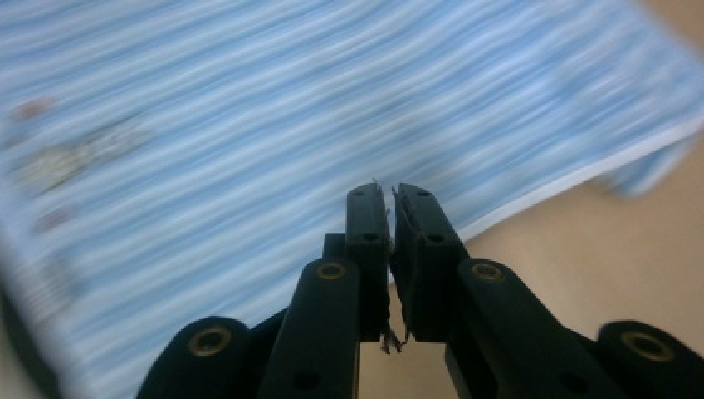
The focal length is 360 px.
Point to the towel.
(249, 125)
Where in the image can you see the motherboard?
no motherboard in view
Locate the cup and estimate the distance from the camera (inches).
not in the image
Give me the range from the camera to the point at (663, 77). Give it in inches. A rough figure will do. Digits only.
9
